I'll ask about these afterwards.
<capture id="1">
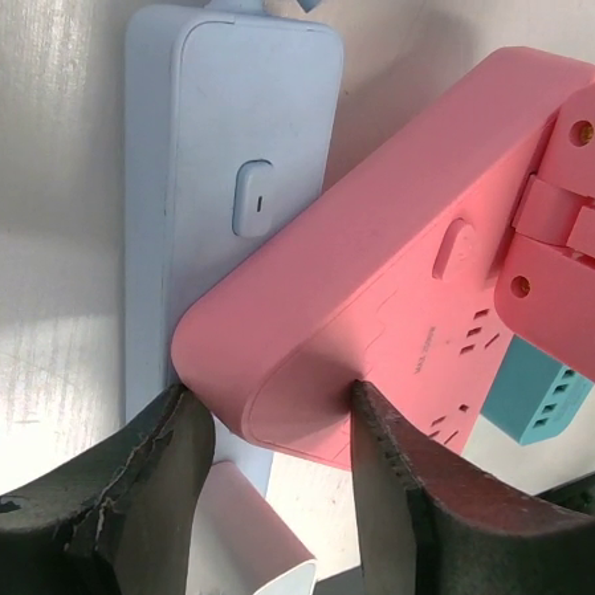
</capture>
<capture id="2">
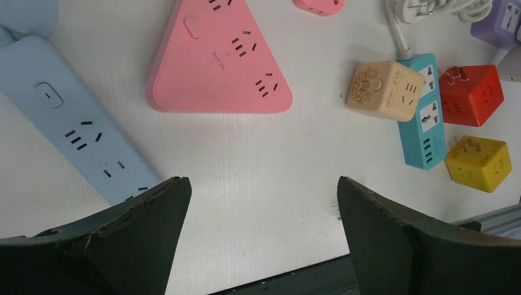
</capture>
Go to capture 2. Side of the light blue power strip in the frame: left.
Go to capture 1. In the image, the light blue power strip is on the right.
